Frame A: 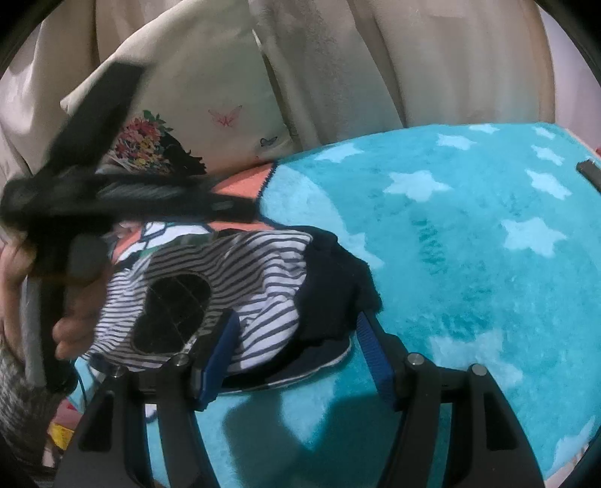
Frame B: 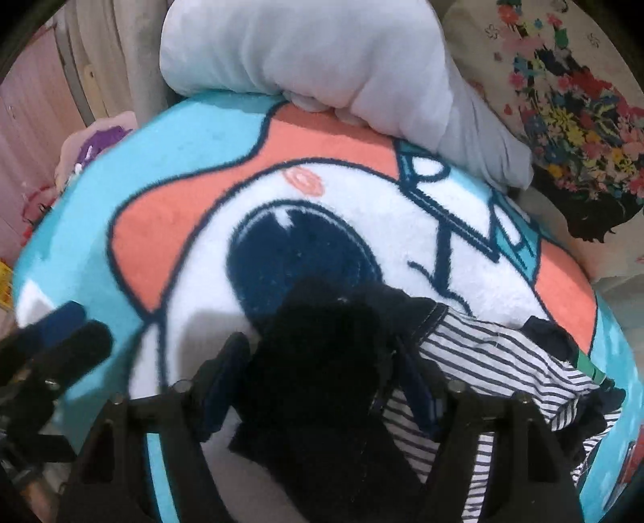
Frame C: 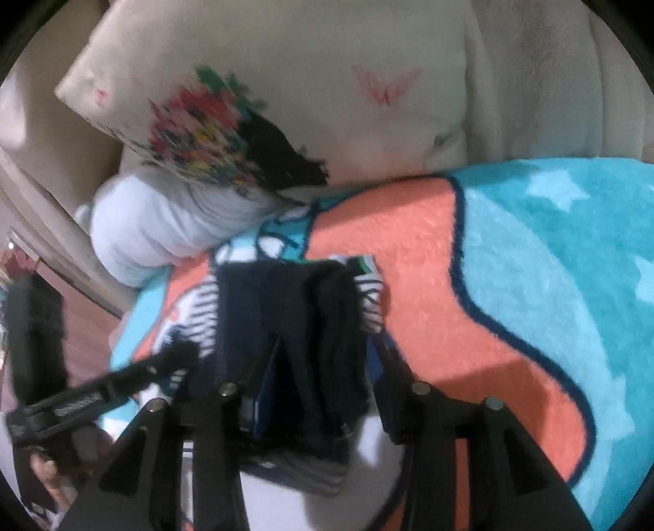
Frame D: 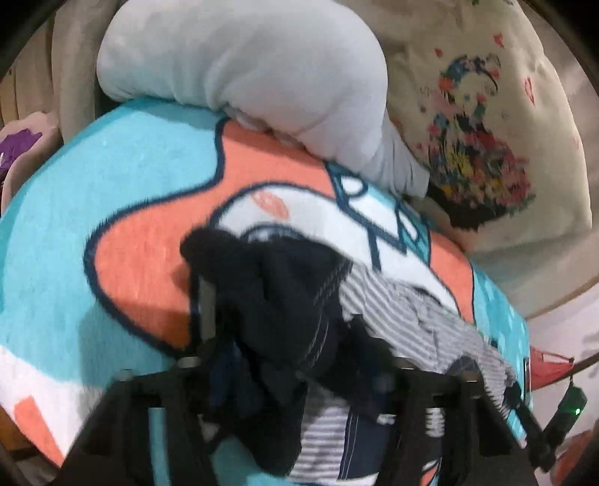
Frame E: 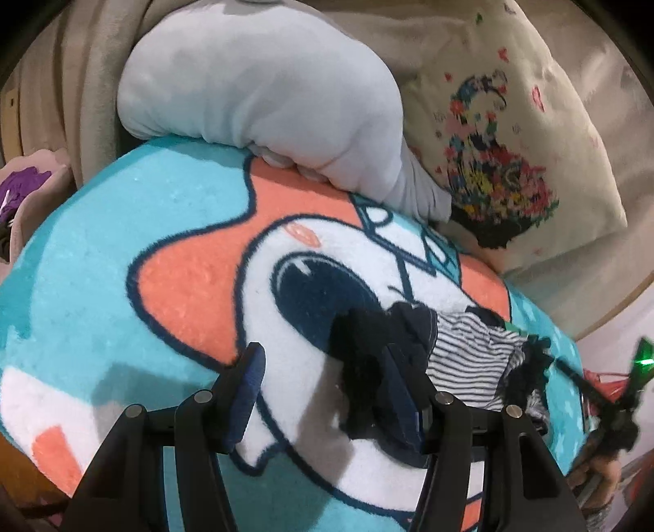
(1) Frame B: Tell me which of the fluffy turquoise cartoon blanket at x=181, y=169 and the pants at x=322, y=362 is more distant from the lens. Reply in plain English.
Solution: Comparing how far the fluffy turquoise cartoon blanket at x=181, y=169 and the pants at x=322, y=362 are from the camera, the farther is the fluffy turquoise cartoon blanket.
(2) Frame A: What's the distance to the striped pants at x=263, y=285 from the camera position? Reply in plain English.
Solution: The camera sees the striped pants at x=263, y=285 at a depth of 15.8 cm.
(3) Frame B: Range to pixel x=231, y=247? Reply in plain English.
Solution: Measured from the camera, pixel x=231, y=247 is 14.5 cm away.
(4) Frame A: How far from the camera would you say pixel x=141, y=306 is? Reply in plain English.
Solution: The z-distance from the camera to pixel x=141, y=306 is 20.2 cm.
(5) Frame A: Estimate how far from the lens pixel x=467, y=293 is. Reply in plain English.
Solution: The camera is separated from pixel x=467, y=293 by 10.9 cm.
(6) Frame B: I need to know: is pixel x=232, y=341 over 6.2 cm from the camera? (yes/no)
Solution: yes
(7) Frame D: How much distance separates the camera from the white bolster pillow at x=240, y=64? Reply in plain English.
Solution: The white bolster pillow at x=240, y=64 appears at a camera distance of 13.9 cm.
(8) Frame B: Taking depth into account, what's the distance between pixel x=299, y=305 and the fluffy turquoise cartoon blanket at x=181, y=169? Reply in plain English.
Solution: In the real scene, pixel x=299, y=305 and the fluffy turquoise cartoon blanket at x=181, y=169 are separated by 15.6 cm, point to point.
